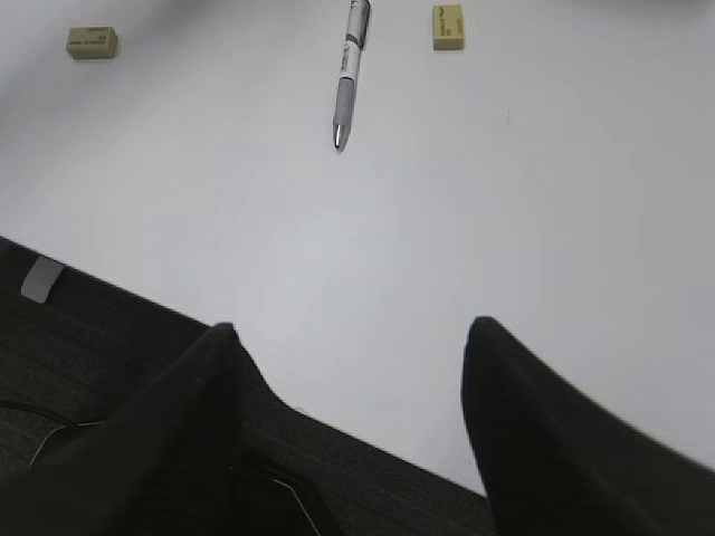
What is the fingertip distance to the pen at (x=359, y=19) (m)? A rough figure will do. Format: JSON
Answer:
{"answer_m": 0.35}
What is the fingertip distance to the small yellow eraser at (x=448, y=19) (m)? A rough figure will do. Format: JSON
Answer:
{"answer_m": 0.35}
